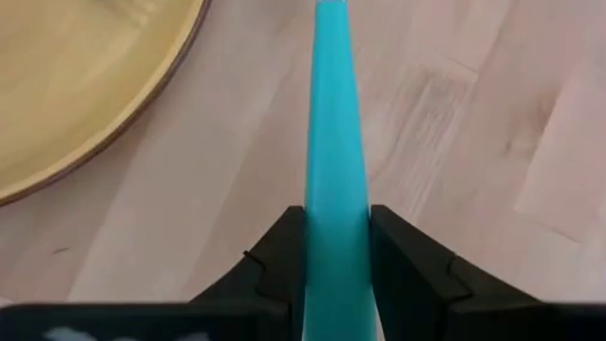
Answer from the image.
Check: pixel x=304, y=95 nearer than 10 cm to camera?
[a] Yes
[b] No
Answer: [b] No
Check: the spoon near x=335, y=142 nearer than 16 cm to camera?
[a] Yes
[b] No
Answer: [a] Yes
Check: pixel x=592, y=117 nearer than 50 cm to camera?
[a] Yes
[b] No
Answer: [a] Yes
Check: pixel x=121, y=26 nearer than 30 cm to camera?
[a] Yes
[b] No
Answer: [a] Yes
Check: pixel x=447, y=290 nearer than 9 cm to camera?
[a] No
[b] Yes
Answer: [b] Yes
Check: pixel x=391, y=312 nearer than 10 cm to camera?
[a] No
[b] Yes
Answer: [b] Yes
